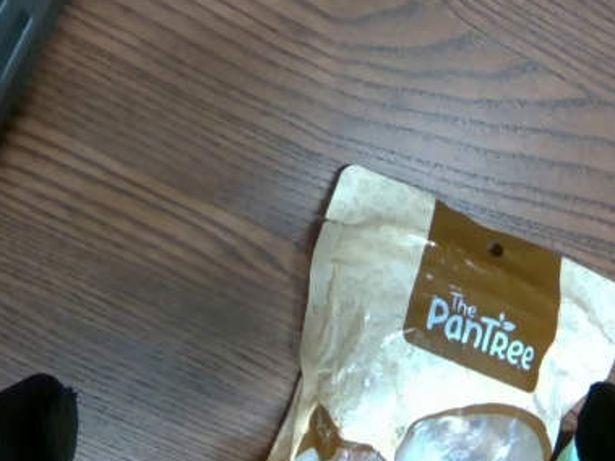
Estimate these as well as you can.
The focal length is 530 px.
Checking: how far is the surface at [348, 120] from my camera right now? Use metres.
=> 0.233 m from the camera.
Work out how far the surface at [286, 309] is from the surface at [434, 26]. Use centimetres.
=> I get 14.3 cm.
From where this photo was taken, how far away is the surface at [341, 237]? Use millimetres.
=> The depth is 220 mm.
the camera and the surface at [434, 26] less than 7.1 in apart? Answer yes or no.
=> No.
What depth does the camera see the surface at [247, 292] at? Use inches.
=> Around 9.4 in.
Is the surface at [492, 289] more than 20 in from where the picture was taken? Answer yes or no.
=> No.
